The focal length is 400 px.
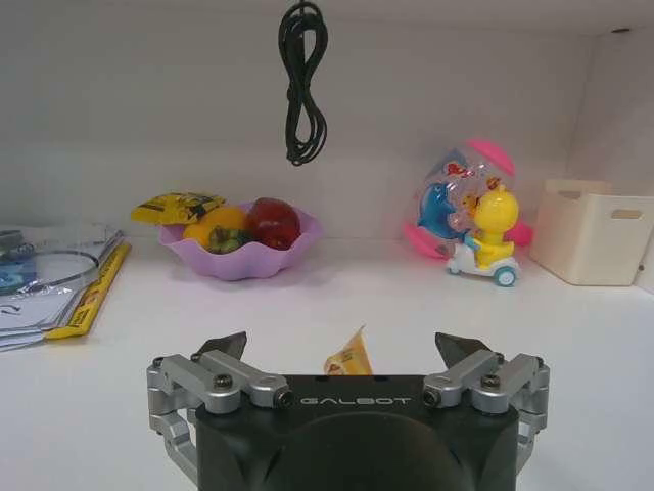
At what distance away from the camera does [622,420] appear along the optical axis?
29.4 cm

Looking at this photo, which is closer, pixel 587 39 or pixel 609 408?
pixel 609 408

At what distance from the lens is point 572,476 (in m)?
0.246

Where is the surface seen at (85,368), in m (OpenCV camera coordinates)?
(-0.191, 0.098, 0.322)

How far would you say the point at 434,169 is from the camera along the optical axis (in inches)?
22.77

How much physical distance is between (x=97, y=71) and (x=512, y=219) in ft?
1.941

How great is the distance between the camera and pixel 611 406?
30.8cm

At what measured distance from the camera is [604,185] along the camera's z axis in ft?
1.894

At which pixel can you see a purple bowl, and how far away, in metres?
(241, 250), 0.441 metres

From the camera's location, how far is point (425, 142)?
627 mm

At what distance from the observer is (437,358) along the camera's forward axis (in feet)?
1.174

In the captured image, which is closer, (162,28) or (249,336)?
(249,336)

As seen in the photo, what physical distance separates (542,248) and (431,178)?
19.4 cm

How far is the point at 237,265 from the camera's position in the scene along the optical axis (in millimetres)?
462

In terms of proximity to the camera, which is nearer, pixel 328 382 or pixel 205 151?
pixel 328 382

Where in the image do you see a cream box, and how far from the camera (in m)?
(597, 230), 0.492 m

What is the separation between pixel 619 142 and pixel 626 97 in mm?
60

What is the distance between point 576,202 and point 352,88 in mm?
342

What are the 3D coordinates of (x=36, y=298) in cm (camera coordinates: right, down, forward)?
(-28.8, 5.0, 40.1)
